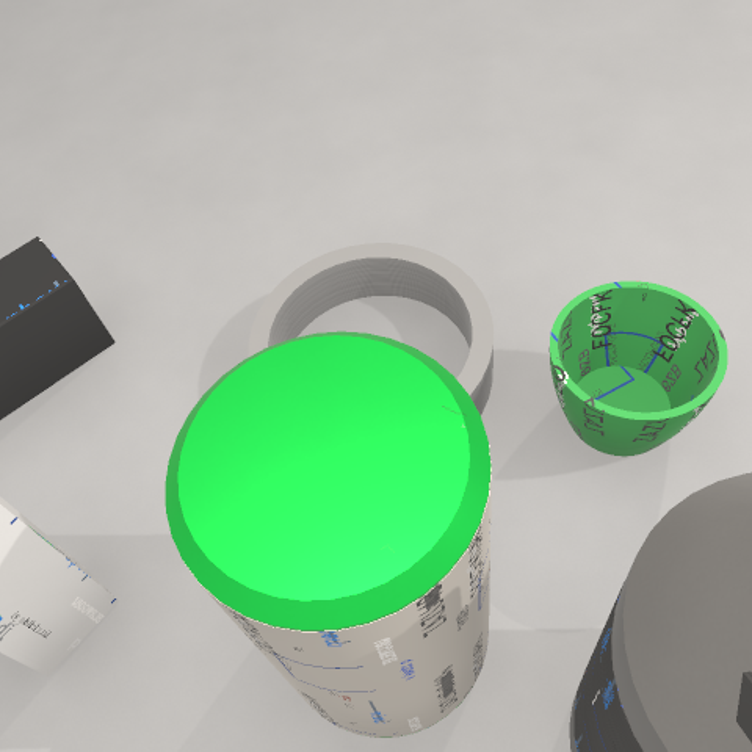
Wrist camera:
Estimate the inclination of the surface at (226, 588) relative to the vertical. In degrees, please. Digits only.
45
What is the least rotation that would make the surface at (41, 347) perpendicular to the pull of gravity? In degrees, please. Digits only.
90
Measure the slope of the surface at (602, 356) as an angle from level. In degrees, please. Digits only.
73
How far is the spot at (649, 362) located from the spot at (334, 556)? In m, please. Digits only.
0.18
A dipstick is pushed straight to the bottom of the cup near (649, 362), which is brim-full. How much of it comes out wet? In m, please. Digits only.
0.04
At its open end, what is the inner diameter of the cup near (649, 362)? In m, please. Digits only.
0.05
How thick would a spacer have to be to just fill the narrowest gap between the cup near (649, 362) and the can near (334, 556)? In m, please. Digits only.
0.05
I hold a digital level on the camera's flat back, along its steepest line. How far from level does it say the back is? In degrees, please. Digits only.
34
